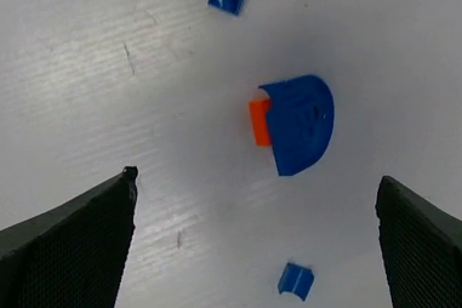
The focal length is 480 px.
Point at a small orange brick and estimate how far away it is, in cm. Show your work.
Location: (260, 123)
Endpoints: (259, 98), (259, 146)
Apparent span = 146 - 98 = 48 px
True span ≈ 2.6 cm
Depth = focal length × true span / apparent span = 480 × 2.6 / 48 = 26.0 cm
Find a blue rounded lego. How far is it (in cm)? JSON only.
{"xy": [300, 121], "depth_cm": 23.1}
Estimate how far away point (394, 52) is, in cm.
26.1
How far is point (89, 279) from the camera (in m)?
0.11
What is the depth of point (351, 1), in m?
0.25
